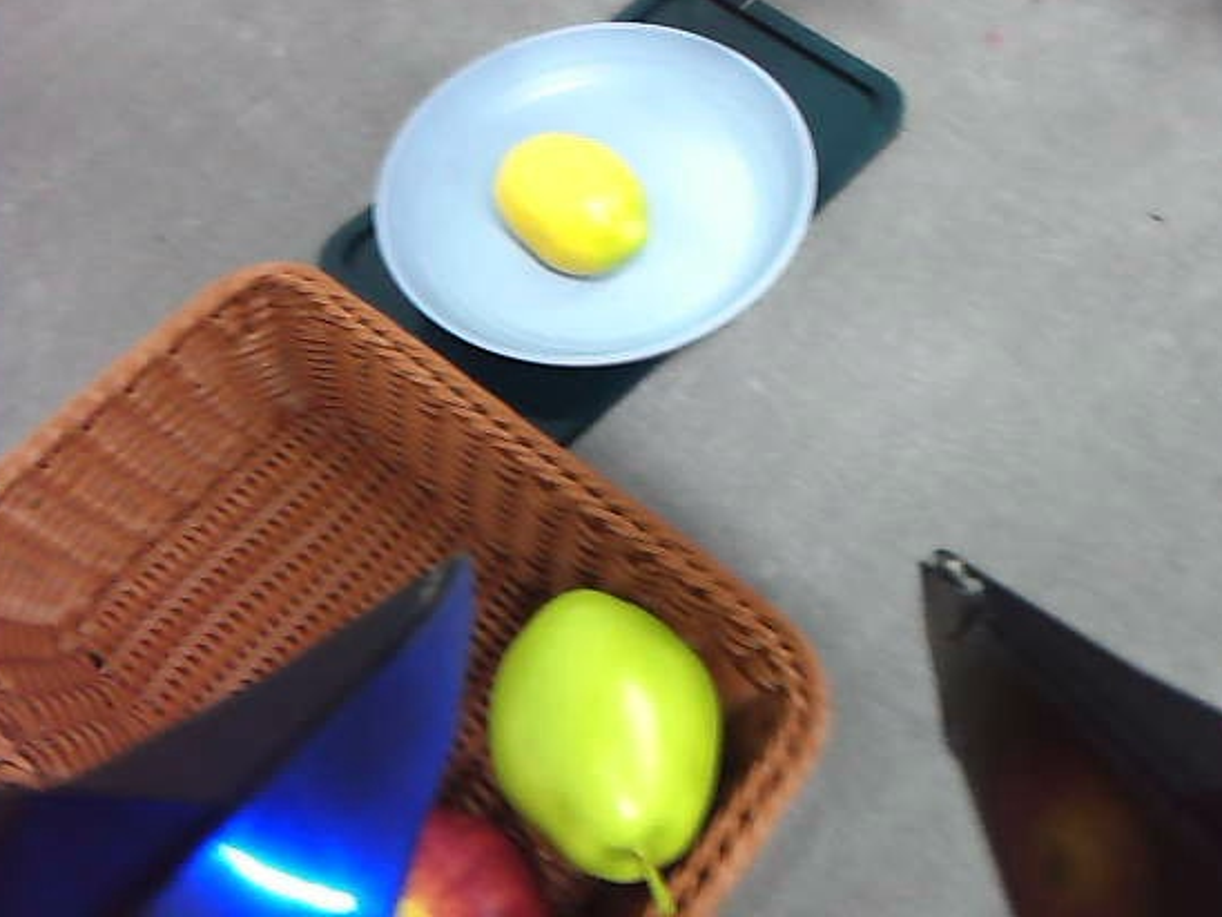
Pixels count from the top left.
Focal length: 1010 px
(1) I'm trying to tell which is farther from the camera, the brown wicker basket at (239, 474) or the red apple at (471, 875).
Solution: The brown wicker basket.
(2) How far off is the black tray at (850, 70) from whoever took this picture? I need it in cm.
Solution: Approximately 51.8 cm.
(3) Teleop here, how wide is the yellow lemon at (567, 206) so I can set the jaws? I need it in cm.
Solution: Approximately 6.9 cm.
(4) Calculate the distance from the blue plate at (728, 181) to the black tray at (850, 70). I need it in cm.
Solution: Approximately 9.4 cm.
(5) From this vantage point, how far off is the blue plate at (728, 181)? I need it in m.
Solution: Approximately 0.488 m.
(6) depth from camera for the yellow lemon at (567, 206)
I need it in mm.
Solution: Approximately 431 mm.
